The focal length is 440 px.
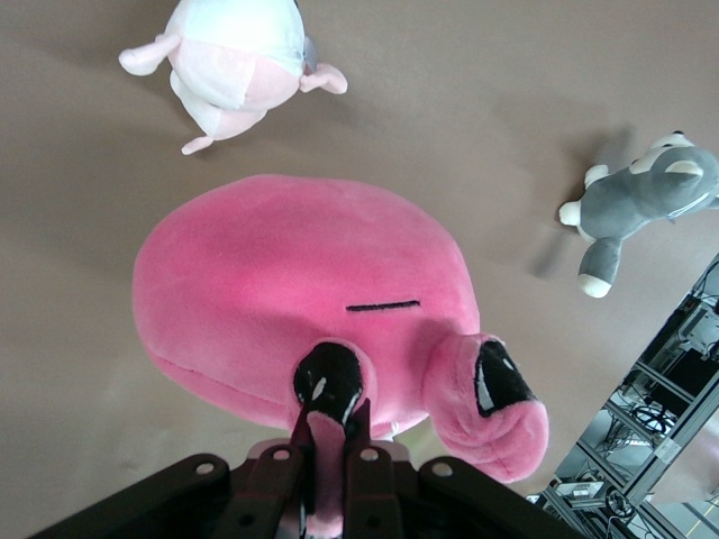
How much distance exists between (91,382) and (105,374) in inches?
0.72

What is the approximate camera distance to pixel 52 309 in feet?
1.59

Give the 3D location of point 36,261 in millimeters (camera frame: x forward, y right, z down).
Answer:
(456, -346, -14)

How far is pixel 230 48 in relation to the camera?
0.983 ft

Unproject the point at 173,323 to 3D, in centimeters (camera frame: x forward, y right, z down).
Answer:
(17.1, -7.5, 2.0)

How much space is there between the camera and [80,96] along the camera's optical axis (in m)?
0.41

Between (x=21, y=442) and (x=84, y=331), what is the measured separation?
0.17 meters

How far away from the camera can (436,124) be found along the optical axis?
573 millimetres

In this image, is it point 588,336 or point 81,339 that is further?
point 588,336

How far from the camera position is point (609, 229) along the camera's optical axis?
2.297 feet

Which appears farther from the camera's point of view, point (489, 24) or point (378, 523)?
point (489, 24)

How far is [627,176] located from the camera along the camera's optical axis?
0.66m

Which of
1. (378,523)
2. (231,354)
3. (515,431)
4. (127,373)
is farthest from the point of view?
(127,373)

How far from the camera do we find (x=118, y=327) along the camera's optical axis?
0.52 m

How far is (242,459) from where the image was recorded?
2.278 feet

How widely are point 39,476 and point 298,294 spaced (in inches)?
24.45

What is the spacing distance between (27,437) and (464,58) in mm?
723

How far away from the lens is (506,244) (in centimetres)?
72.0

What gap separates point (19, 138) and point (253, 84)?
258 millimetres

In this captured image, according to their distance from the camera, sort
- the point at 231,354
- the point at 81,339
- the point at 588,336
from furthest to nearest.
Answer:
the point at 588,336, the point at 81,339, the point at 231,354

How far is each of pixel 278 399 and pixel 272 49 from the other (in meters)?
0.26

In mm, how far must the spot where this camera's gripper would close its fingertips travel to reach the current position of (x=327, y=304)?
51

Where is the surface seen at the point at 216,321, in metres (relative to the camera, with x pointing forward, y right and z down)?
(0.168, -0.057, 0.018)

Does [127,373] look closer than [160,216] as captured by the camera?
No

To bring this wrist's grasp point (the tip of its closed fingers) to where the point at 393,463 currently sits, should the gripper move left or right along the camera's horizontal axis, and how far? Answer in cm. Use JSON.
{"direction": "right", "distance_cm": 1.9}

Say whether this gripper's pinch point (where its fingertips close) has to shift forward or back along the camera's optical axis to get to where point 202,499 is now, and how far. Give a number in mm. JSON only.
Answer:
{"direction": "back", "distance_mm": 59}

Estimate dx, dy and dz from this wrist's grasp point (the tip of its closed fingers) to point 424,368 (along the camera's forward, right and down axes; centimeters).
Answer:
(0.2, 3.4, -2.6)
